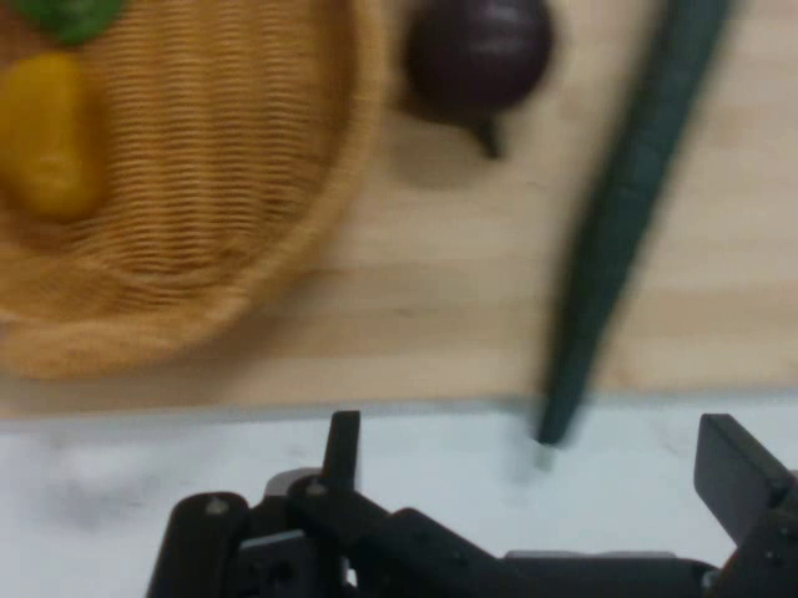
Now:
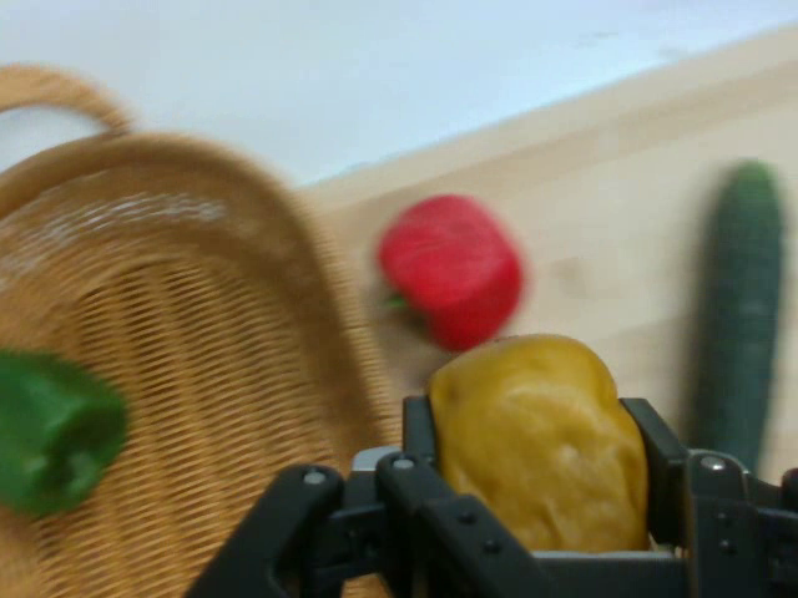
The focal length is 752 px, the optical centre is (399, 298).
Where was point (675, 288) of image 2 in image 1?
out of view
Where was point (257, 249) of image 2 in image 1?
out of view
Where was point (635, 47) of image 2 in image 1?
out of view
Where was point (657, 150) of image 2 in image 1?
out of view
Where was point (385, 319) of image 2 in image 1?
out of view
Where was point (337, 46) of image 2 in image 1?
out of view
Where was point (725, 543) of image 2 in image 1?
on the gripper
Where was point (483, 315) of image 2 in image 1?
out of view
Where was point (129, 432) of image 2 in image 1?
out of view
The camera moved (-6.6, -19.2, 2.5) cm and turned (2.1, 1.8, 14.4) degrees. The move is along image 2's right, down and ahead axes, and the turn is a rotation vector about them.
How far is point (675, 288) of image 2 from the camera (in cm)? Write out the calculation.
Match in image 1: out of view, so can't triangulate
Estimated depth ≈ 40.2 cm
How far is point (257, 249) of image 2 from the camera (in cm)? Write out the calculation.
Match in image 1: out of view, so can't triangulate
Estimated depth ≈ 40.4 cm
